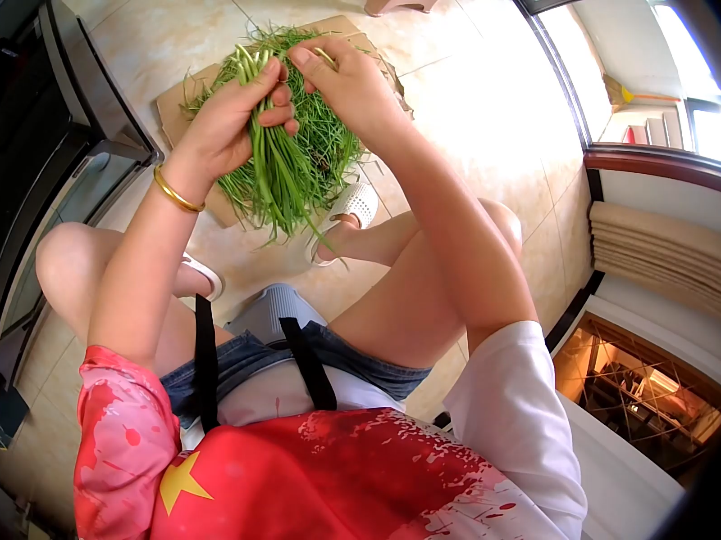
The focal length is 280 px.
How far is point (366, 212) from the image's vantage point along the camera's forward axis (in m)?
0.682

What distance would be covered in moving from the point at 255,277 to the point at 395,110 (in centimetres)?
59.0

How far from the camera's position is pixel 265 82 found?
0.603 feet

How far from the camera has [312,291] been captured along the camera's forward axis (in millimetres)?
729

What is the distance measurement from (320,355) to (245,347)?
0.123 m

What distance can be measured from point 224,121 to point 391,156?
0.473ft

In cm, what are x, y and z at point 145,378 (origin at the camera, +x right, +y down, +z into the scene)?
(-19.3, 10.3, 18.2)

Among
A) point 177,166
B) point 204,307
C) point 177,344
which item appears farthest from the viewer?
point 204,307

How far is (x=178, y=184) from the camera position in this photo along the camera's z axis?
0.192m

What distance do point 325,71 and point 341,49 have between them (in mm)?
29

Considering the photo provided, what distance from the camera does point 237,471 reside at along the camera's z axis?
0.177 meters

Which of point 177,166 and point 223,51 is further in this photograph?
point 223,51

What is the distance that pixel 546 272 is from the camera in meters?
1.113

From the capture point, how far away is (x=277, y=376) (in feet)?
1.118

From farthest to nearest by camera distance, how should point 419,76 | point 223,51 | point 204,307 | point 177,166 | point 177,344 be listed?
point 419,76 → point 223,51 → point 204,307 → point 177,344 → point 177,166

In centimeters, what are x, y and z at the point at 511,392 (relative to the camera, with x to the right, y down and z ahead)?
(13.4, 10.7, 20.0)

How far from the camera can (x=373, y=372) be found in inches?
15.28

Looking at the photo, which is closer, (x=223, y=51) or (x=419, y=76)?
(x=223, y=51)

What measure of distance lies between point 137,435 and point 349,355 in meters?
0.304

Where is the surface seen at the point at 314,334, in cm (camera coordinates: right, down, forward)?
(-8.0, 11.4, 47.5)

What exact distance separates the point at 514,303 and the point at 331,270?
21.80 inches

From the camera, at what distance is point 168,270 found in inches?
8.38
